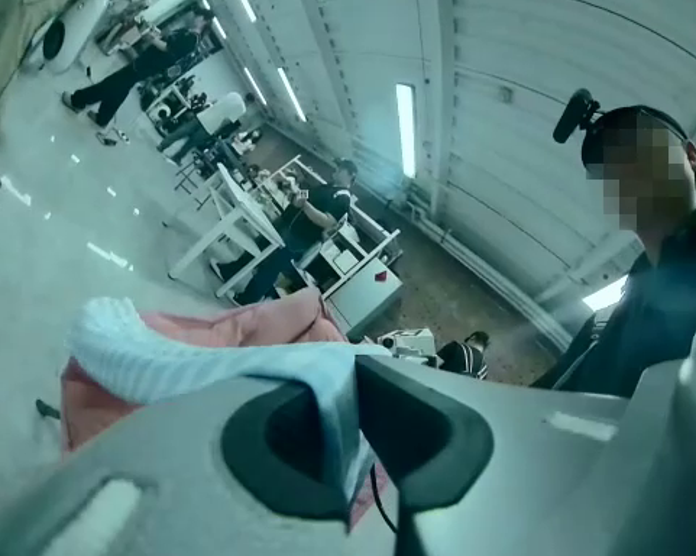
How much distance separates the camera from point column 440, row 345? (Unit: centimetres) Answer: 284.0 cm
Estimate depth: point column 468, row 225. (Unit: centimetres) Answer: 288.2 cm
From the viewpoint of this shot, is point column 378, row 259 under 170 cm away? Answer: nope
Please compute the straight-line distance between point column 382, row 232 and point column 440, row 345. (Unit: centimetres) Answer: 174.6 cm
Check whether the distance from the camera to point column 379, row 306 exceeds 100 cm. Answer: yep
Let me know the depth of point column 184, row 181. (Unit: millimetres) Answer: 2605 mm
